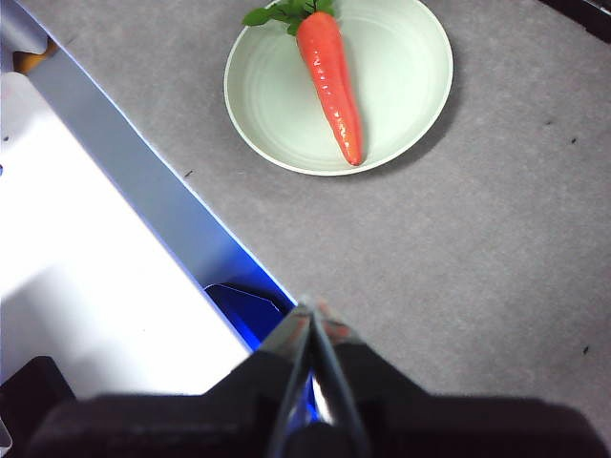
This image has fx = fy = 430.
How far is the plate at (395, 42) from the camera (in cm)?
36.6
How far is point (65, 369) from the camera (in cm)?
35.3
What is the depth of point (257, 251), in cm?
36.3
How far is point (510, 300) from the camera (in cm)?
32.3
